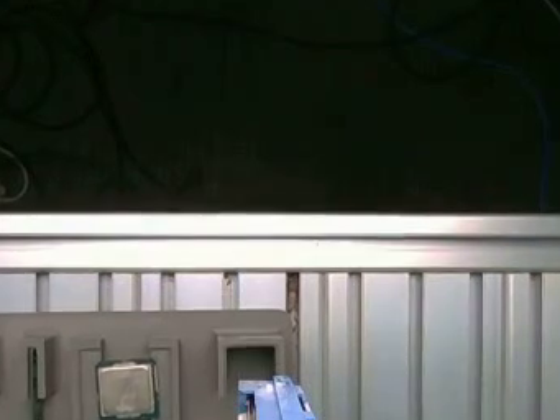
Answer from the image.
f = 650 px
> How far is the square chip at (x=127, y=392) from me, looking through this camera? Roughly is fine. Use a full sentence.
The depth of the square chip at (x=127, y=392) is 38 centimetres.
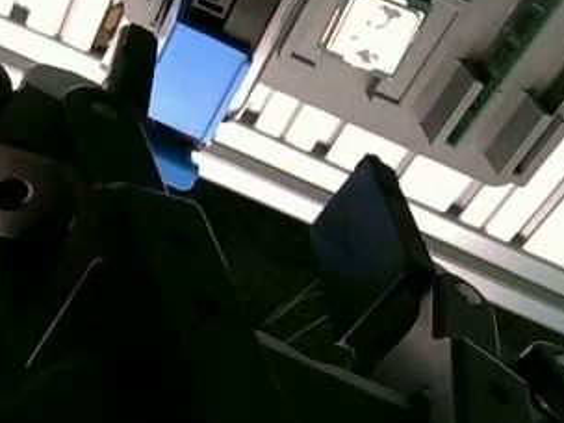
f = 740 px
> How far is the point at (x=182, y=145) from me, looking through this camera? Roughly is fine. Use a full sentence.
The depth of the point at (x=182, y=145) is 19 centimetres.
